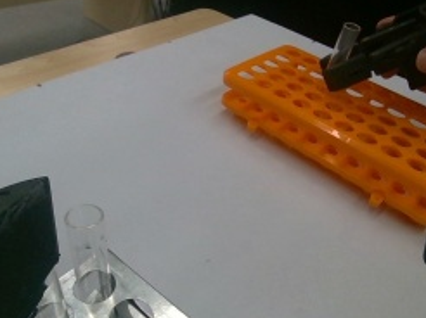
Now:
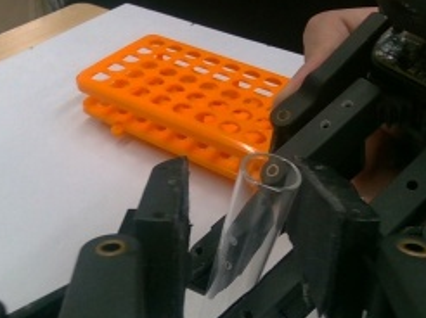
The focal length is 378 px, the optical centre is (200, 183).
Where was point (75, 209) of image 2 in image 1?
[214, 187]
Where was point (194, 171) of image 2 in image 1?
[320, 174]
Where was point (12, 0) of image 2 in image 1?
out of view
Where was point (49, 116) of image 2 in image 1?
[188, 103]
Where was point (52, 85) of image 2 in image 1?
[190, 77]
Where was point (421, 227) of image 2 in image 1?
out of view
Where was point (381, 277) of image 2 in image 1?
on the gripper
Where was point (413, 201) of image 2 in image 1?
out of view
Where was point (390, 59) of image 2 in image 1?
out of view
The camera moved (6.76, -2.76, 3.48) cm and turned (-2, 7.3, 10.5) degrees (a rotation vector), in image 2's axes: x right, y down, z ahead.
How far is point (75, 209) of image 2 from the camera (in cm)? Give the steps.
Match in image 1: (214, 187)
Lens distortion: small
Without the rotation = (214, 187) rotated by (2, -7.3, -10.5) degrees = (165, 176)
Disparity in x = 165 − 75 = 90 px
Pixels from centre = 165 − 200 = -35 px
Depth = (focal length × move right − pixels from centre × move ahead) ÷ disparity = (378 × 6.76 − (-35) × 3.48) ÷ 90 = (2555.28 − (-121.8)) ÷ 90 = 2677.08 ÷ 90 = 29.7 cm
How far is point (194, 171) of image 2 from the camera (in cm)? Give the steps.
Match in image 1: (320, 174)
Lens distortion: small
Without the rotation = (320, 174) rotated by (2, -7.3, -10.5) degrees = (265, 145)
Disparity in x = 265 − 194 = 71 px
Pixels from centre = 265 − 200 = 65 px
Depth = (focal length × move right − pixels from centre × move ahead) ÷ disparity = (378 × 6.76 − 65 × 3.48) ÷ 71 = (2555.28 − 226.2) ÷ 71 = 2329.08 ÷ 71 = 32.8 cm
